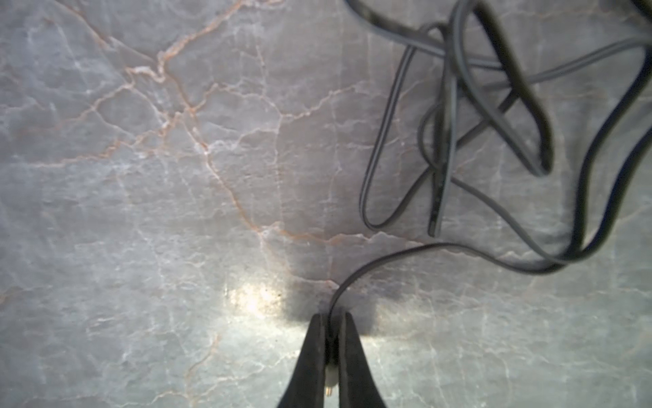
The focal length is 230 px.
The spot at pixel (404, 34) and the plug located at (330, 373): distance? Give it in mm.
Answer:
100 mm.
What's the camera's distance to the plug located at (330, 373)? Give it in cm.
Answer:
6.5 cm.
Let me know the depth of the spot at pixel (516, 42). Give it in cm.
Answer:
7.4 cm.
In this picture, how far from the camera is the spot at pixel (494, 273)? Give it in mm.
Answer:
89 mm.
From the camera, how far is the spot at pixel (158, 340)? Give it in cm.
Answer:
10.6 cm.
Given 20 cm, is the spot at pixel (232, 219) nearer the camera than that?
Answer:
Yes.
